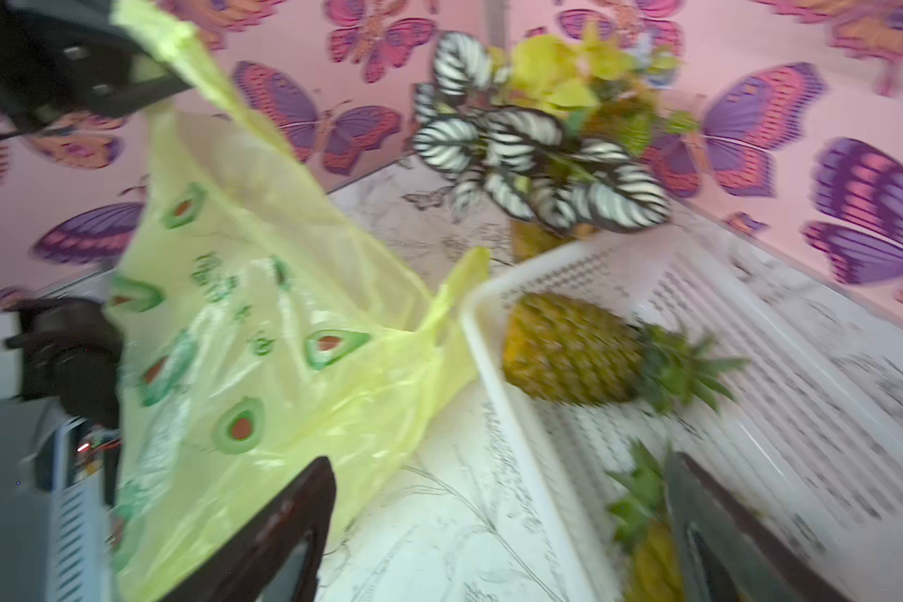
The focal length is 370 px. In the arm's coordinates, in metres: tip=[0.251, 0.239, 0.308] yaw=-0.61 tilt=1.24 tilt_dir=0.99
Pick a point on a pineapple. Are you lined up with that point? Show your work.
Pineapple: pixel (585, 359)
Where the gripper would land if lowered vertically: (522, 599)
Gap right in the picture: about 0.063 m
Gap up in the picture: about 0.145 m
Picture right, in the arm's axes = (cos(yaw), sin(yaw)) = (cos(-0.61), sin(-0.61)) = (0.820, -0.573)
Picture up, in the arm's axes = (-sin(yaw), cos(yaw)) = (0.573, 0.820)
Move = gap right * picture right + gap up * picture up = 0.063 * (0.820, -0.573) + 0.145 * (0.573, 0.820) = (0.135, 0.083) m
New position = tip + move = (0.251, 0.239) + (0.135, 0.083) = (0.386, 0.322) m
Distance to move = sqrt(0.135^2 + 0.083^2) = 0.158 m
Lined up (within 0.02 m)? 0.158 >= 0.02, so no
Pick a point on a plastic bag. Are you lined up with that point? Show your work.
Plastic bag: pixel (297, 354)
Where the gripper would land if lowered vertically: (522, 599)
Gap right in the picture: about -0.208 m
Gap up in the picture: about 0.158 m
Picture right, in the arm's axes = (cos(yaw), sin(yaw)) = (cos(-0.61), sin(-0.61)) = (0.820, -0.573)
Picture up, in the arm's axes = (-sin(yaw), cos(yaw)) = (0.573, 0.820)
Move = gap right * picture right + gap up * picture up = -0.208 * (0.820, -0.573) + 0.158 * (0.573, 0.820) = (-0.080, 0.249) m
New position = tip + move = (0.251, 0.239) + (-0.080, 0.249) = (0.171, 0.488) m
Distance to move = sqrt((-0.080)^2 + 0.249^2) = 0.262 m
Lined up (within 0.02 m)? 0.262 >= 0.02, so no
